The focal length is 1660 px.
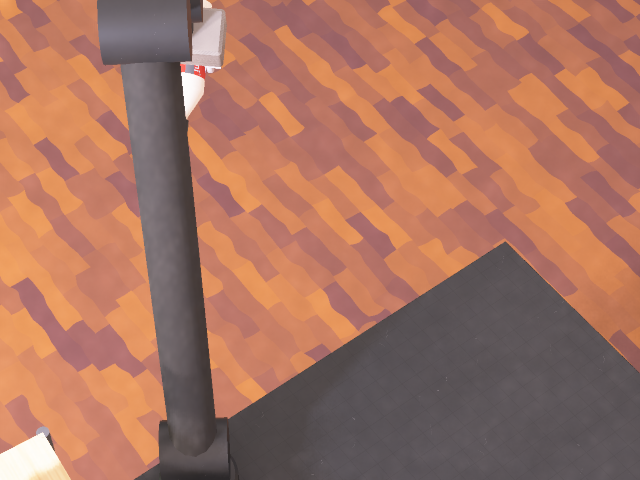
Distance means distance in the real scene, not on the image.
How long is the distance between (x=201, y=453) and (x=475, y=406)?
0.38 m

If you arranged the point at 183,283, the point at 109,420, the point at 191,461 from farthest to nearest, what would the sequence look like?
the point at 109,420 → the point at 191,461 → the point at 183,283

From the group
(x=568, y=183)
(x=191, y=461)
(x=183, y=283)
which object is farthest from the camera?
(x=568, y=183)

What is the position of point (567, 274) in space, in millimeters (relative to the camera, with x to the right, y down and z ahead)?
(492, 69, 3294)

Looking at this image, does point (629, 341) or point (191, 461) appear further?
point (629, 341)

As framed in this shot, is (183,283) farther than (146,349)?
No

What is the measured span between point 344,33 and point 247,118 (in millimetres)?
324

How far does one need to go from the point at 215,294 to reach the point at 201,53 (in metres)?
1.43

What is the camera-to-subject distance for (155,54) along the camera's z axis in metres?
1.49

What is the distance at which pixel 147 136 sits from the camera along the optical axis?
5.148 ft

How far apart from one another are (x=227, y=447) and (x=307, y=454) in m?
0.17

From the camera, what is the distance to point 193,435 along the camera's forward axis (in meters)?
1.89

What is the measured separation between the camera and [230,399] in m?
3.13

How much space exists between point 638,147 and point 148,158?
207.5 cm

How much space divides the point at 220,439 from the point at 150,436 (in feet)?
3.90

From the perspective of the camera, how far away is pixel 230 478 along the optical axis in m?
2.00

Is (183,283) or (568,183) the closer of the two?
(183,283)

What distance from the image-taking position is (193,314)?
5.757 feet

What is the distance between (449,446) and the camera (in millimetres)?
2063

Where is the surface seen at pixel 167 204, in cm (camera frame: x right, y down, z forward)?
(-15.0, -3.5, 163.1)

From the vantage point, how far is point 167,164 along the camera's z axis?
1596 mm

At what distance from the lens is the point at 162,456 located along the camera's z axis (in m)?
1.92

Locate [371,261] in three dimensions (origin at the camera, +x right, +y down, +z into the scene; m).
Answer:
(0.103, 0.043, 3.318)
